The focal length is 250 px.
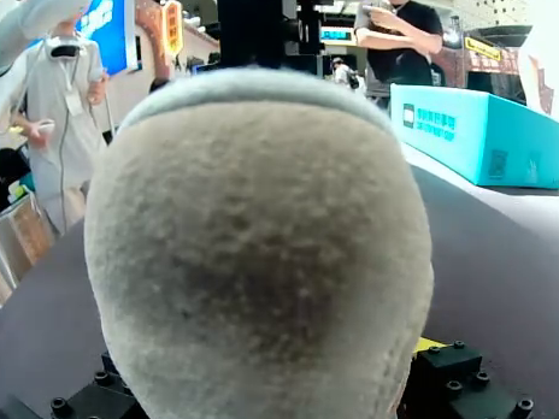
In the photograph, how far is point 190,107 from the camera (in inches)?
1.75

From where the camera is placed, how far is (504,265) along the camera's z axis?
0.145 m

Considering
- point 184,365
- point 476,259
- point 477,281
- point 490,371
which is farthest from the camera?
point 476,259

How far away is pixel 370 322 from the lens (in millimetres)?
42

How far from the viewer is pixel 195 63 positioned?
4.959 metres

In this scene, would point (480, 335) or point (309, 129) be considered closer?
point (309, 129)

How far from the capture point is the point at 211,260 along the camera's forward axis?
4.0 cm

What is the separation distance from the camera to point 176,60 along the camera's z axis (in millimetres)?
3947

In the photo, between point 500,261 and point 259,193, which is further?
point 500,261

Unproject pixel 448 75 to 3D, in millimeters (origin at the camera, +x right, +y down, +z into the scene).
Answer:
(3822, -3306, 4343)

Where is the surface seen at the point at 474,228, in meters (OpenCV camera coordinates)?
(0.194, 0.012, 0.200)

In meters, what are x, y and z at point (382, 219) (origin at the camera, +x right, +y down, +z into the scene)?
(0.018, 0.002, 0.042)

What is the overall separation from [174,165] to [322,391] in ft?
0.165

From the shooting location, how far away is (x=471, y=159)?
11.67 inches

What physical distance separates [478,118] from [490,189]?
107 mm

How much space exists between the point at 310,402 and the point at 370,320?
0.020 meters

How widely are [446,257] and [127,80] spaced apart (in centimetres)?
455.5

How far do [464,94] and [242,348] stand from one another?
1.396ft

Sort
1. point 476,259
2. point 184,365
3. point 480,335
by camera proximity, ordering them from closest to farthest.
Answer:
point 184,365
point 480,335
point 476,259

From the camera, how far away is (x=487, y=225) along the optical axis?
200 millimetres

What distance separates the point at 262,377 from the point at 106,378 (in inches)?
2.55

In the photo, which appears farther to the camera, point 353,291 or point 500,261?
point 500,261

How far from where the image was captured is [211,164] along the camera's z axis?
0.134 feet
